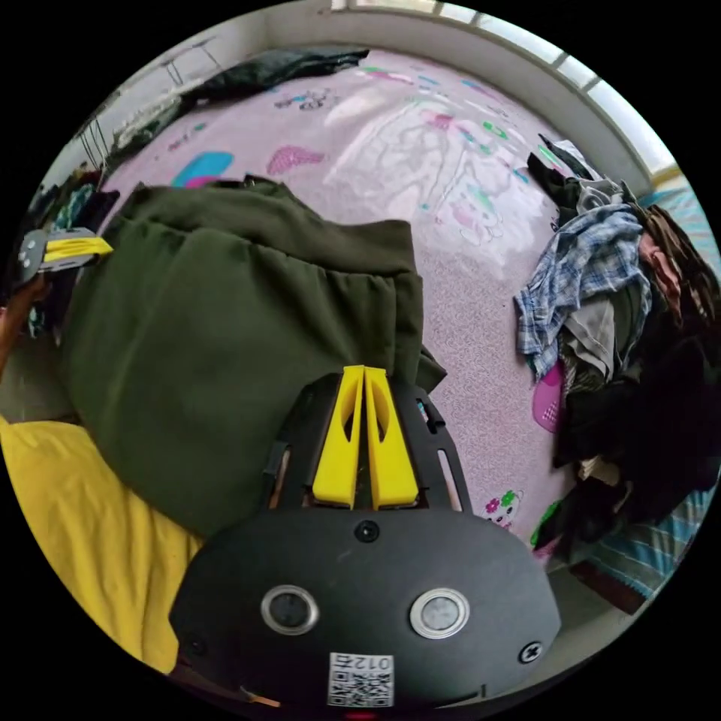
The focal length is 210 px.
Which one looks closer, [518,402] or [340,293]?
[340,293]

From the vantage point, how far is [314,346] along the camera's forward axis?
177 mm

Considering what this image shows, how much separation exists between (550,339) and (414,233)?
0.879 feet

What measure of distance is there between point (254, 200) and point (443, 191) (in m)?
0.283

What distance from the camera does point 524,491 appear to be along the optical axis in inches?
11.02

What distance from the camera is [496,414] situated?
0.265 m

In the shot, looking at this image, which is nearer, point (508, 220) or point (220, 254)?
point (220, 254)

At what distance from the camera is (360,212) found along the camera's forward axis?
0.238 metres

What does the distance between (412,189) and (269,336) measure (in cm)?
30.1

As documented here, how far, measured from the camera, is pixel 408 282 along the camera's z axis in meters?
0.181

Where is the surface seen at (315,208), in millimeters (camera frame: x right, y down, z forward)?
(-64, -214, 232)

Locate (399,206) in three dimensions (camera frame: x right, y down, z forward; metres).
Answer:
(0.052, -0.228, 0.244)

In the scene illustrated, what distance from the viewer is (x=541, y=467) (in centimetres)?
28.4

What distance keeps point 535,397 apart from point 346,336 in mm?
323

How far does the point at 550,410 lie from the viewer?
0.282 m

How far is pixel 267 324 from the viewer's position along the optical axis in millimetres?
163

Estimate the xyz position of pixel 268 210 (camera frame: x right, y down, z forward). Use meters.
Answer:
(-0.095, -0.159, 0.166)

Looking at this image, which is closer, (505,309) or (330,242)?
(330,242)

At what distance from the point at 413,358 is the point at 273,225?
0.184 meters

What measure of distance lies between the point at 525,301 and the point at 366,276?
0.849ft

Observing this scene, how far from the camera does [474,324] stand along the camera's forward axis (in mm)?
258
